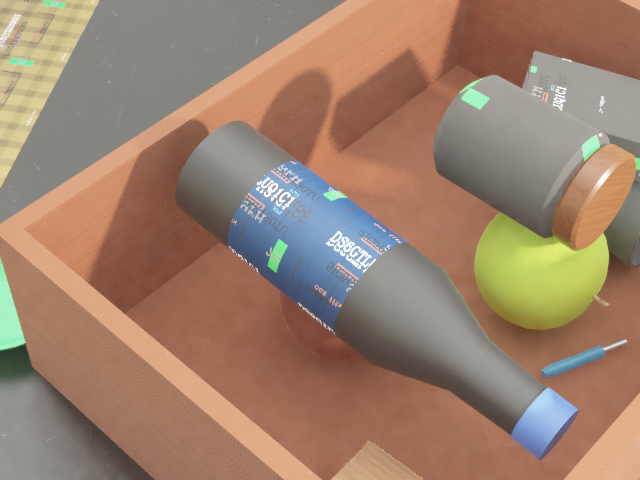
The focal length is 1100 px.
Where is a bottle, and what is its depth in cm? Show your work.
Location: (360, 280)
Opposite edges: (191, 154), (563, 434)
Size in pixels = sqrt((563 - 191)^2 + (434 - 154)^2) = 466 px
Physical size ≈ 23.4 cm
Depth = focal length * physical size / size in pixels = 1100 * 23.4 / 466 = 55.2 cm
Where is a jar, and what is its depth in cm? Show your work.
Location: (533, 162)
Opposite edges: (445, 112), (617, 210)
Size in pixels = sqrt((617 - 445)^2 + (210 - 112)^2) = 198 px
Physical size ≈ 10.7 cm
Depth = focal length * physical size / size in pixels = 1100 * 10.7 / 198 = 59.4 cm
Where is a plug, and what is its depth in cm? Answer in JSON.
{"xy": [581, 359], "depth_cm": 64.2}
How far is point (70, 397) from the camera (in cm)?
61.9
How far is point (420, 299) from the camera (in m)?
0.523
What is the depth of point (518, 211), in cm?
58.1
